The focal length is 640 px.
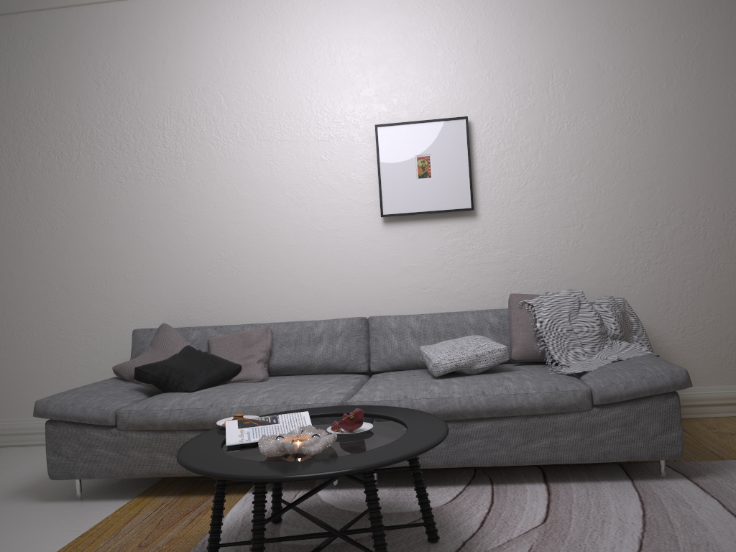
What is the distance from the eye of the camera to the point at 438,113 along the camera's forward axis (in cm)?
398

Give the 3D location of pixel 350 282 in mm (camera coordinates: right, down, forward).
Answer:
(-274, 34, 4057)

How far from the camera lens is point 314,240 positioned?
4.08 m

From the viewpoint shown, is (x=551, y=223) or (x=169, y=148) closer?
(x=551, y=223)

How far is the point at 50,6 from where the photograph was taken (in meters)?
4.23

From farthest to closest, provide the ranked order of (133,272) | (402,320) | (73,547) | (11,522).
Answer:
(133,272)
(402,320)
(11,522)
(73,547)

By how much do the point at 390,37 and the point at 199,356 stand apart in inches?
89.2

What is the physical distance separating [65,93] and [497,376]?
340 centimetres

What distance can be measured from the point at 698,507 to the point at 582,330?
44.0 inches

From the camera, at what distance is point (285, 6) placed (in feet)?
13.4

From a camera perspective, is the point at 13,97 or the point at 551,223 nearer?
the point at 551,223

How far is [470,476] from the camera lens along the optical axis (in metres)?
2.99

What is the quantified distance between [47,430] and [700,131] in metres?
3.93

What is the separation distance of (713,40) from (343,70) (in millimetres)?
2240

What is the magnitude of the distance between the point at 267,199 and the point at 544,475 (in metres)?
2.38

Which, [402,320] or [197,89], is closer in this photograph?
[402,320]

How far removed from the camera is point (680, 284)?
3.83 m

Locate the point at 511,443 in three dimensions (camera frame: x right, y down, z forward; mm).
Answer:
(522, 735, 2814)

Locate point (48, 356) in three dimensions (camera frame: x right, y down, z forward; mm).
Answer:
(-2326, 541, 4295)

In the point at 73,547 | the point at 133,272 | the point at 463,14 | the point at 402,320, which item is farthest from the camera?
the point at 133,272

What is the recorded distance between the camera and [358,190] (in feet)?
13.3

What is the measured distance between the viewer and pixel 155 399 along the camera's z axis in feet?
10.3

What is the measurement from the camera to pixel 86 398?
315 cm
